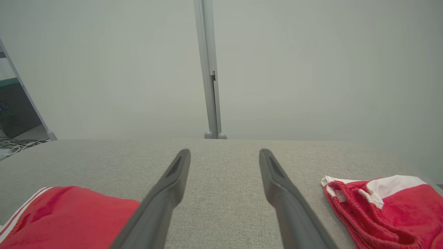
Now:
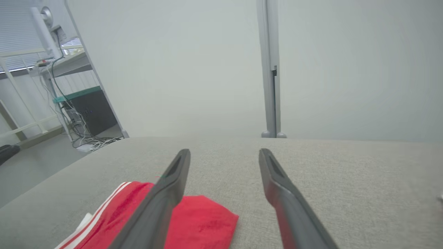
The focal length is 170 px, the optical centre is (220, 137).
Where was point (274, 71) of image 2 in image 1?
[213, 76]
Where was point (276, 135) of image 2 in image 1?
[217, 136]
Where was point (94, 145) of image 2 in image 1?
[11, 149]
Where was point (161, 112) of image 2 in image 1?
[97, 111]
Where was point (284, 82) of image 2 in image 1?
[222, 87]
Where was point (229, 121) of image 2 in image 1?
[173, 122]
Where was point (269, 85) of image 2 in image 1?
[209, 89]
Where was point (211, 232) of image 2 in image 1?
hidden
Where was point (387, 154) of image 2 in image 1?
[292, 150]
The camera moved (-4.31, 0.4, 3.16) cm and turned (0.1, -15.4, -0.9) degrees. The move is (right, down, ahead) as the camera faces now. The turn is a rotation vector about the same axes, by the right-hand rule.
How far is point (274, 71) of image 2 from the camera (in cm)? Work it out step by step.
Match in image 1: (213, 76)
Lens distortion: small
With the camera's turn undone = (213, 76) rotated by (-0.1, 15.4, 0.9) degrees = (260, 75)
Parallax in x = 260 − 274 = -14 px
Pixels from centre = 260 − 220 = 40 px
Depth = (focal length × move right − pixels from centre × move ahead) ÷ parallax = (170 × (-4.31) − 40 × 3.16) ÷ (-14) = (-732.7 − 126.4) ÷ (-14) = -859.1 ÷ (-14) = 61.4 cm
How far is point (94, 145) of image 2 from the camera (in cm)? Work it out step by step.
Match in image 1: (11, 149)
Lens distortion: too large to triangulate
Depth ≈ 158.6 cm
